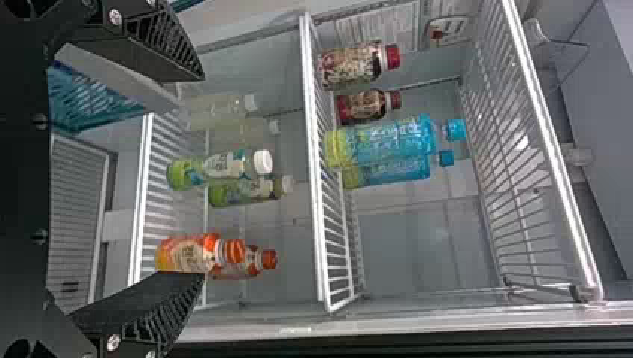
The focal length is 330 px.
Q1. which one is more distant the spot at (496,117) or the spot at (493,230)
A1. the spot at (493,230)

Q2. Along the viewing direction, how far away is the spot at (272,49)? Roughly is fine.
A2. 24 in

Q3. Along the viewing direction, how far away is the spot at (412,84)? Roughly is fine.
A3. 30 in

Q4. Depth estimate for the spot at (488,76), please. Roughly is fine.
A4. 21 in

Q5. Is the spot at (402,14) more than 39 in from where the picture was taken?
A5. no

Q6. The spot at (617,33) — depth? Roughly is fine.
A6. 20 in

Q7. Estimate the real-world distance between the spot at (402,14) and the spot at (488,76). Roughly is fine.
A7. 7 in

